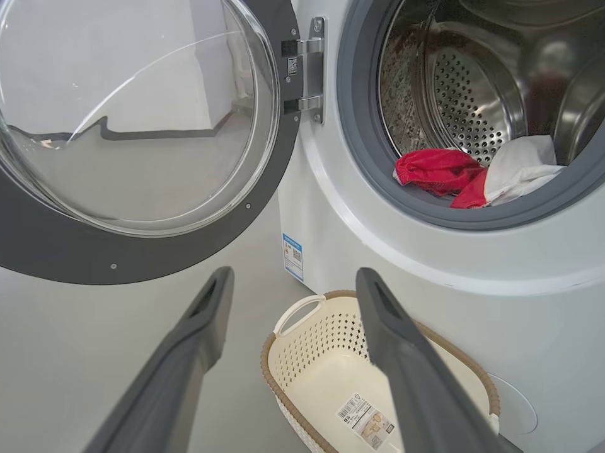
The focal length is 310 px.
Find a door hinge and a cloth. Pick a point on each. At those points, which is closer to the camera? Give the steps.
Door hinge: at (300, 48), depth ≈ 41.6 cm
Cloth: at (524, 167), depth ≈ 36.2 cm
Compare the depths: 36.2 < 41.6
Closer: cloth
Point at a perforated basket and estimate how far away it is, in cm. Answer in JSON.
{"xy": [319, 372], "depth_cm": 57.5}
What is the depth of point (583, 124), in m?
0.486
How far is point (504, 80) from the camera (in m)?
0.564
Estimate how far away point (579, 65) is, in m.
0.468
